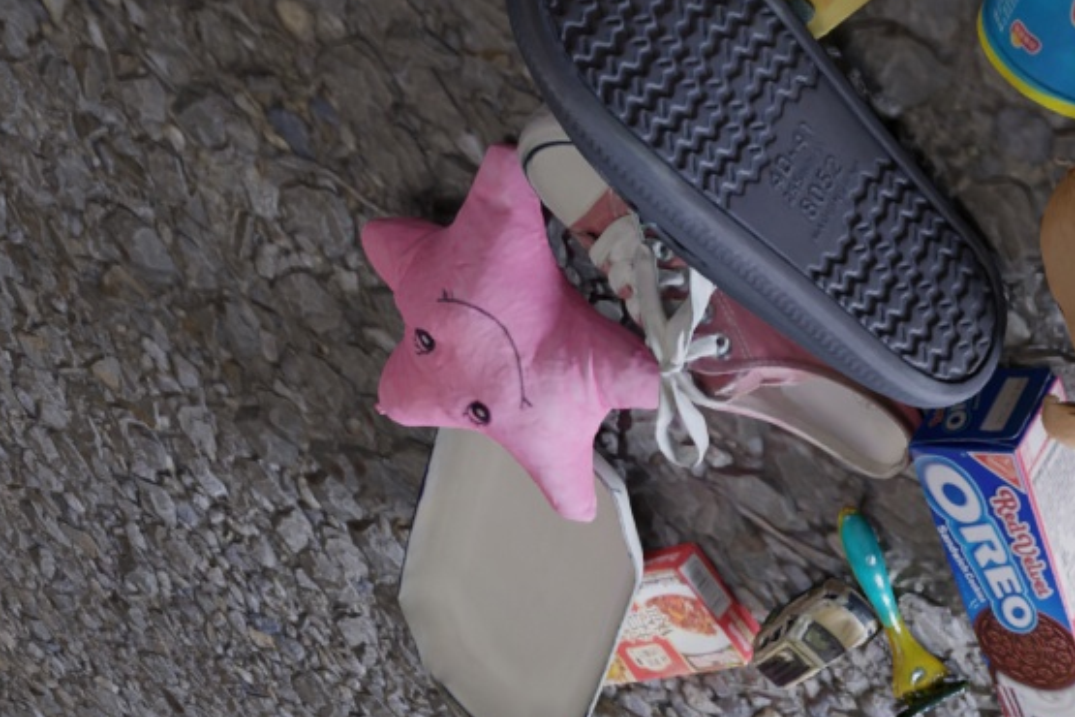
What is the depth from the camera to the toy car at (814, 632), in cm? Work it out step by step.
Edge pixels: (755, 668), (865, 598)
Physical size across the view ≈ 7.0 cm
Size in the image = √((865 − 755)² + (668 − 598)²) = 130 px
Focal length ≈ 1780 px
Depth = focal length × physical size / size in the image = 1780 × 7.0 / 130 = 95.8 cm
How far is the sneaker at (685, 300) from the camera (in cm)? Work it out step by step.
Edge pixels: (516, 147), (903, 471)
Physical size across the view ≈ 22.9 cm
Size in the image = √((903 − 516)² + (471 − 147)²) = 505 px
Depth = focal length × physical size / size in the image = 1780 × 22.9 / 505 = 80.7 cm
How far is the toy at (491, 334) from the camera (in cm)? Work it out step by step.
Edge pixels: (386, 219), (589, 523)
Physical size across the view ≈ 18.9 cm
Size in the image = √((589 − 386)² + (523 − 219)²) = 366 px
Depth = focal length × physical size / size in the image = 1780 × 18.9 / 366 = 91.9 cm
